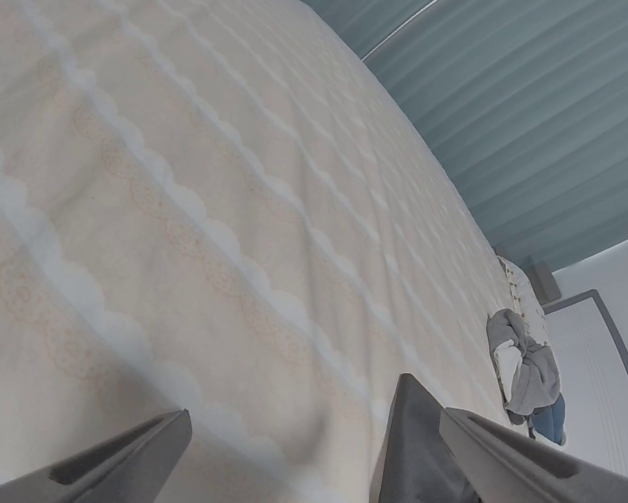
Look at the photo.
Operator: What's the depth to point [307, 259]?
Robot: Around 20.0 cm.
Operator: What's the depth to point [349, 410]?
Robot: Around 15.9 cm.
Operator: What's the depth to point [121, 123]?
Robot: Around 13.8 cm.
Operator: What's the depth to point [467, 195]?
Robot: Around 146.1 cm.
